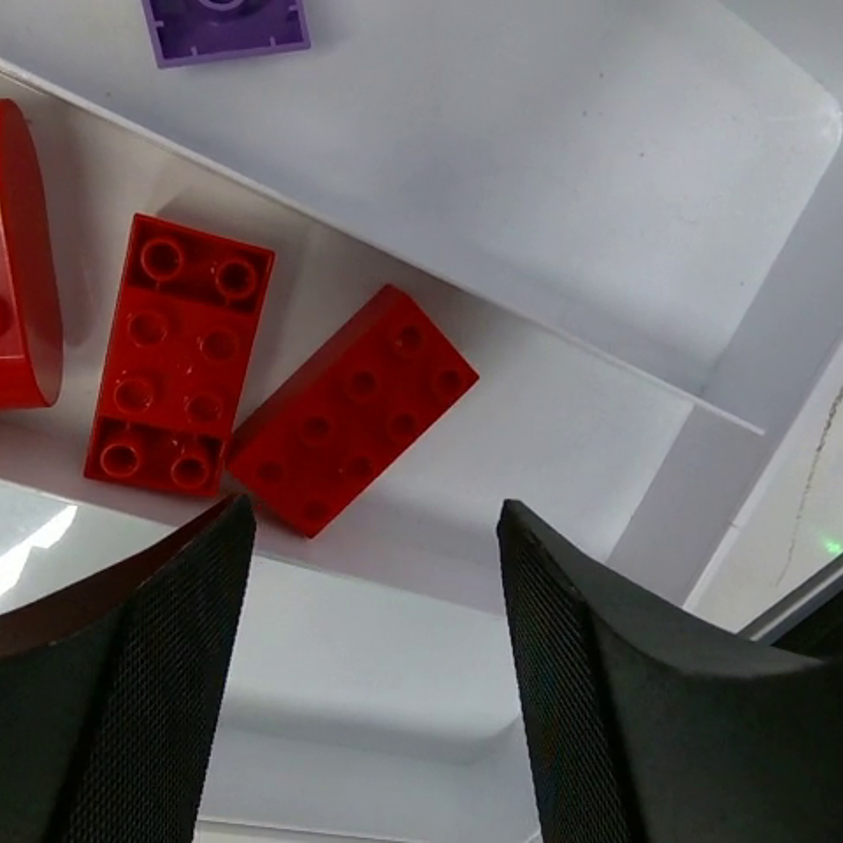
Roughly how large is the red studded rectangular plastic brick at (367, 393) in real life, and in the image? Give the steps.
True span ≈ 6.0 cm
Endpoints: (261, 497), (436, 328)
Apparent span = √((436 - 261)² + (497 - 328)²) = 243 px
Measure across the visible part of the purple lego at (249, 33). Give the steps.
True span ≈ 3.1 cm
Endpoints: (151, 33), (308, 33)
Apparent span = 308 - 151 = 157 px
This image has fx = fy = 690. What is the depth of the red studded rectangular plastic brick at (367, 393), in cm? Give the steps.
Distance = focal length · true span / apparent span = 690 · 6.0 / 243 = 17.0 cm
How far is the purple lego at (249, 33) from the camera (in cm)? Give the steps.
Distance = focal length · true span / apparent span = 690 · 3.1 / 157 = 13.6 cm
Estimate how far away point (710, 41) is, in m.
0.18
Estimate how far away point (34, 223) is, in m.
0.14
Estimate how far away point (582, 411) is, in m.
0.21
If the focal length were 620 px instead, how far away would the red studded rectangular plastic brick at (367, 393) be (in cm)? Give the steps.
Distance = focal length · true span / apparent span = 620 · 6.0 / 243 = 15.3 cm
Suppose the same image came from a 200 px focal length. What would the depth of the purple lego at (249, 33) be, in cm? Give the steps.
Distance = focal length · true span / apparent span = 200 · 3.1 / 157 = 3.9 cm
